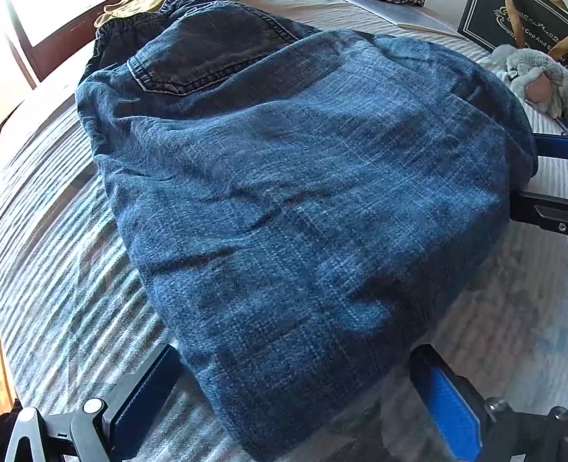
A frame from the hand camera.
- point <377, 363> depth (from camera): 8.3cm
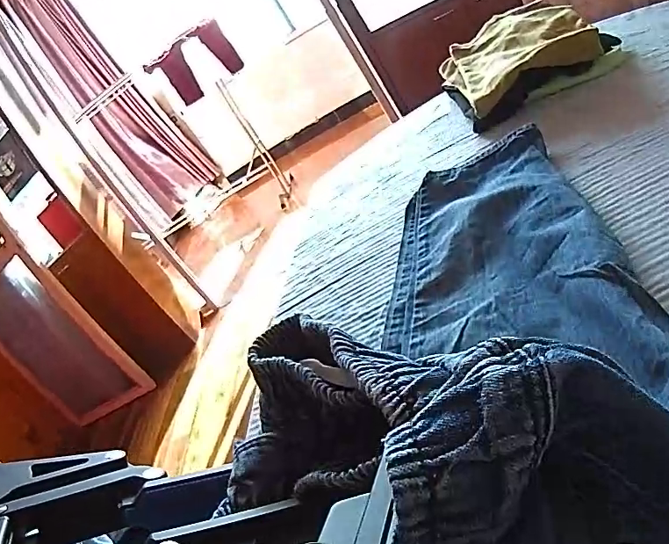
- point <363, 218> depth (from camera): 67.4cm
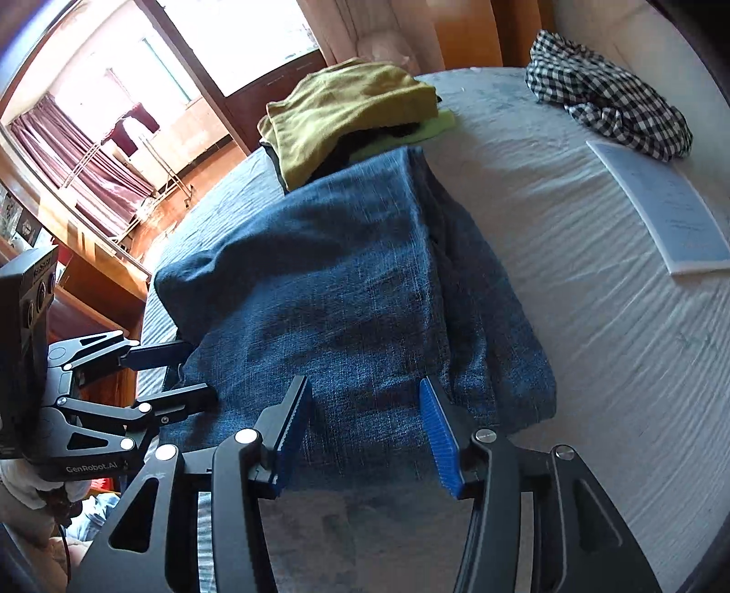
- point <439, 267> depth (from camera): 13.6cm
